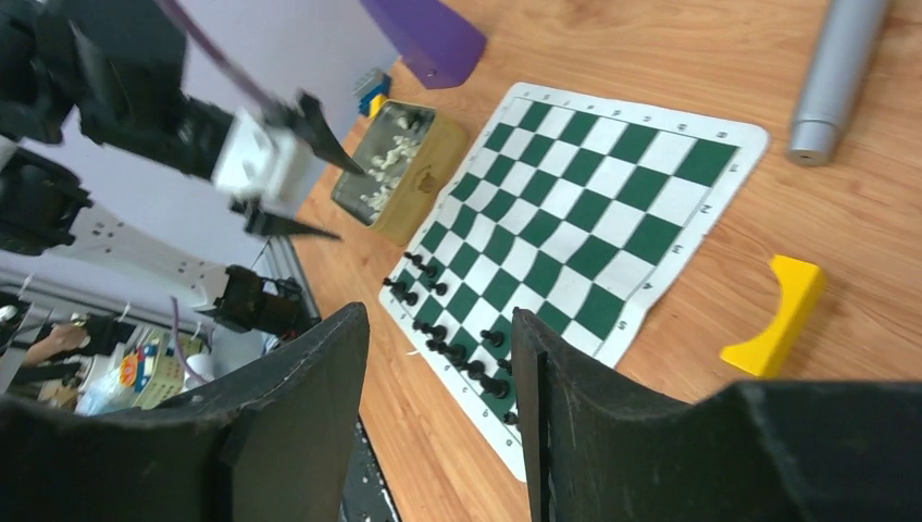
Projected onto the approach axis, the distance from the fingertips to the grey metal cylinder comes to 22 centimeters.
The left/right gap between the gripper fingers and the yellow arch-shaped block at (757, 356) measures 18 centimeters right.
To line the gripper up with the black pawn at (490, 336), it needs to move 4 centimeters right.
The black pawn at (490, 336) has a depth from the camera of 45 centimeters.
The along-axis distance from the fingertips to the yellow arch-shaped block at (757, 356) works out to 5 centimeters.
